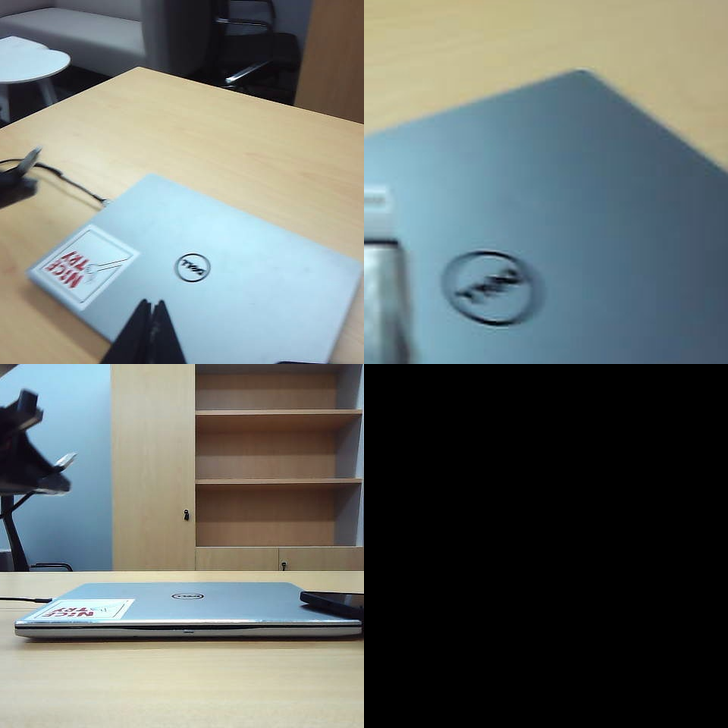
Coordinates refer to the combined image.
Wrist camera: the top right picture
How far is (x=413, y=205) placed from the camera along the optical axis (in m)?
0.323

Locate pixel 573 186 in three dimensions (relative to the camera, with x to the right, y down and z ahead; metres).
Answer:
(0.014, 0.002, 0.359)

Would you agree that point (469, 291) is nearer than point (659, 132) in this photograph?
Yes

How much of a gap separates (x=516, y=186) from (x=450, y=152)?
0.039 m

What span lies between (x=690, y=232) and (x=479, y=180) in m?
0.105

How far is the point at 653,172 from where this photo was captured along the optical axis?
382 mm

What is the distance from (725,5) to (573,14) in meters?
0.146

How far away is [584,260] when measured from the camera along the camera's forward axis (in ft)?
1.057

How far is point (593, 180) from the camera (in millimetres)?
367

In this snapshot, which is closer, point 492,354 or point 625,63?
point 492,354

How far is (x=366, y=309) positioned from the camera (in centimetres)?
8.5

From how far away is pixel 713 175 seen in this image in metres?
0.391

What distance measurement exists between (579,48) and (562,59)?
23 millimetres

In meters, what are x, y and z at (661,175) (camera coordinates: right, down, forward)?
(0.060, -0.003, 0.381)

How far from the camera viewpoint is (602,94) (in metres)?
0.430

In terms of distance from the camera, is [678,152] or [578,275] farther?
[678,152]

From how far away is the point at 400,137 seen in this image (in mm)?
358

